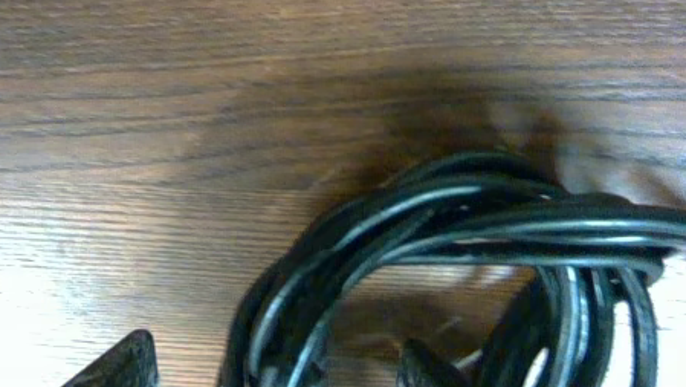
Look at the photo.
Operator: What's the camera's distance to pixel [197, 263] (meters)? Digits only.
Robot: 0.155
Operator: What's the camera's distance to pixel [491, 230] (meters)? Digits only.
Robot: 0.121
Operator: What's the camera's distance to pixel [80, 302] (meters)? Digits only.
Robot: 0.158
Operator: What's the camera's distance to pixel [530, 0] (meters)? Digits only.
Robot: 0.134
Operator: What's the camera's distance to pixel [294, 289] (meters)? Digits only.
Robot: 0.126
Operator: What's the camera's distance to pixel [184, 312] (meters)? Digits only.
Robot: 0.160
